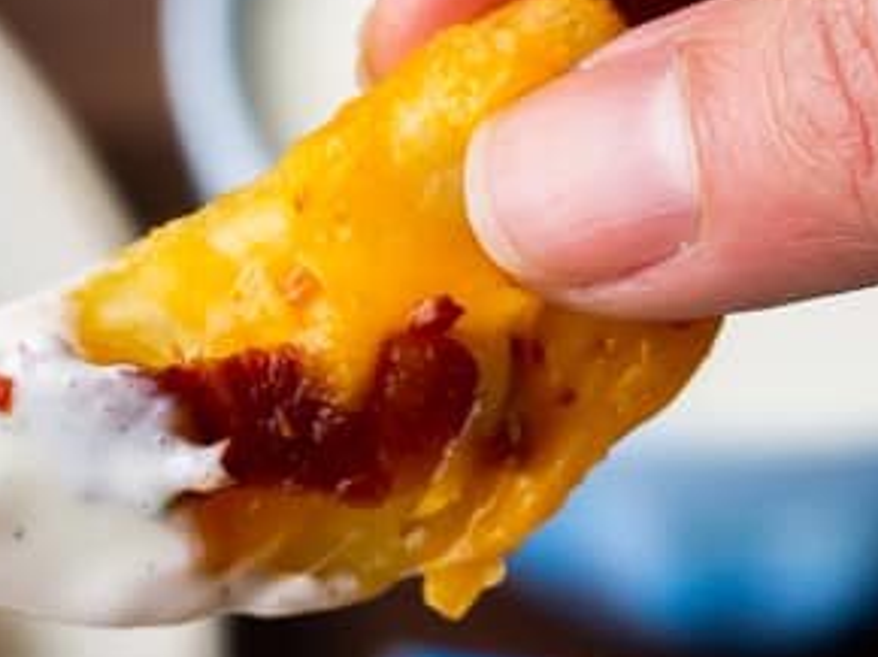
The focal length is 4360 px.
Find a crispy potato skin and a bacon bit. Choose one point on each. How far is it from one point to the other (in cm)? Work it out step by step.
Crispy potato skin: at (367, 298), depth ≈ 25.4 cm
Bacon bit: at (325, 428), depth ≈ 25.2 cm
Offset across the image ≈ 0.8 cm
Depth offset = 25.4 - 25.2 = 0.2 cm
Total distance = √(offset across the image² + depth offset²) = √(0.8² + 0.2²) = 0.8 cm
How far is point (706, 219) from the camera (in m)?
0.253
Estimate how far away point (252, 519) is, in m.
0.255
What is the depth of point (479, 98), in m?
0.261
